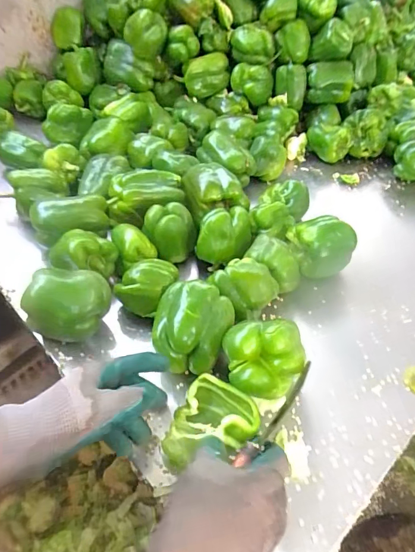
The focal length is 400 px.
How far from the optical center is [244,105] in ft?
3.09

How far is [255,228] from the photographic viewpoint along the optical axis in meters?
0.65

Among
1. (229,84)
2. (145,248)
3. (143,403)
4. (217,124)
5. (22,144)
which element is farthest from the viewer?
(229,84)

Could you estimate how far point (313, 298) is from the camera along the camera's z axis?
61.4cm

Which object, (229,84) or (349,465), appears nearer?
(349,465)

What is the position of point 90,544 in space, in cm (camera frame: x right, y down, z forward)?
(-16.2, 37.2, 55.0)

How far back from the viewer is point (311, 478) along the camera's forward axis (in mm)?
423

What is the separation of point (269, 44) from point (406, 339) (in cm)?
72.6

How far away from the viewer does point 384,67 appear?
101.0 centimetres

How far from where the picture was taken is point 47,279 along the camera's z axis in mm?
476

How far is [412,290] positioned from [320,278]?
0.15 meters

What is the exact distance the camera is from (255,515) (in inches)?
12.42

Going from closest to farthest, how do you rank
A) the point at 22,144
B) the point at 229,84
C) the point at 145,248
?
the point at 145,248 < the point at 22,144 < the point at 229,84

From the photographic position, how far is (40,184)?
0.64 m

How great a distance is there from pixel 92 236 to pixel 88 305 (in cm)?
11.9

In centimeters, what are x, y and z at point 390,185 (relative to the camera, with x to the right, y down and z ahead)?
(39.9, -19.7, 86.6)

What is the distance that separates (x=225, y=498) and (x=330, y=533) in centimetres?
14.6

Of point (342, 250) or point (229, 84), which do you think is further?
point (229, 84)

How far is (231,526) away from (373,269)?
18.84 inches

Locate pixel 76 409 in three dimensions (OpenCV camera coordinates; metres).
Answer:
(-0.114, 0.116, 0.345)

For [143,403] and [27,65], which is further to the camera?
[27,65]

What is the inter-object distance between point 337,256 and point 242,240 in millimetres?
150

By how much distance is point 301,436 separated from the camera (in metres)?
0.46
